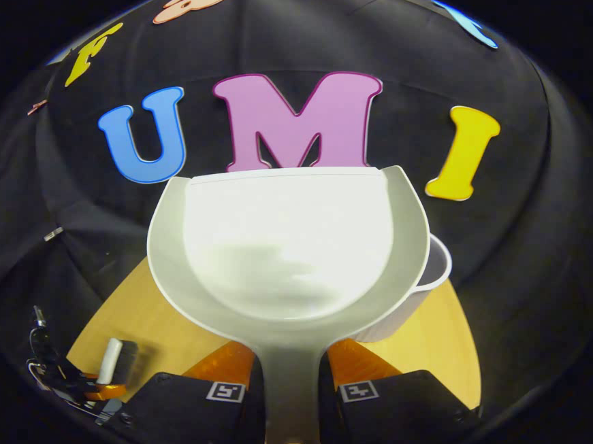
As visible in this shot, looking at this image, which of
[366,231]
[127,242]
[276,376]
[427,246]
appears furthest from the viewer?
[127,242]

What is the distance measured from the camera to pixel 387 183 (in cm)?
17.4

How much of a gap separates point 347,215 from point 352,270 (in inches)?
1.92

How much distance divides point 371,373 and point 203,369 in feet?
0.258

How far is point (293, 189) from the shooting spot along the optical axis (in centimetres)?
17.2

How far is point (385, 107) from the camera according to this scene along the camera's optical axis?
26.1cm

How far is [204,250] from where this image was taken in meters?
0.158

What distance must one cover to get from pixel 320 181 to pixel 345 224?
1.76 inches

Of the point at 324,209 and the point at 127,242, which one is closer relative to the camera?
the point at 324,209

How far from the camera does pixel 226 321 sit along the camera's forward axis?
11.4 centimetres

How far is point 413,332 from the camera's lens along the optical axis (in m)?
0.308

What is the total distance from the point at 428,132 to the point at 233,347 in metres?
0.391

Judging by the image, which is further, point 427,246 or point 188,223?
point 188,223

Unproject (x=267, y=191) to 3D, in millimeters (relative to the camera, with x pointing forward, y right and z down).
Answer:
(172, -23, -28)

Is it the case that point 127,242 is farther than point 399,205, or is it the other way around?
point 127,242

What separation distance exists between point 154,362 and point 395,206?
0.417 meters

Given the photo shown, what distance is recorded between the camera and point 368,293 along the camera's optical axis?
5.38 inches

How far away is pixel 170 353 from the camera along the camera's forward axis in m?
0.247

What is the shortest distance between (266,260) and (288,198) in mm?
56

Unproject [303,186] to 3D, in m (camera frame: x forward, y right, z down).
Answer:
(0.173, 0.006, -0.032)

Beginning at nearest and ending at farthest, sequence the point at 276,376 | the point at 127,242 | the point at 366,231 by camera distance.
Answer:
the point at 276,376
the point at 366,231
the point at 127,242

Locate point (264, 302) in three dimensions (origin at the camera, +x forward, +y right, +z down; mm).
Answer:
(139, -22, 63)

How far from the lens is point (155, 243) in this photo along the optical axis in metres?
0.131
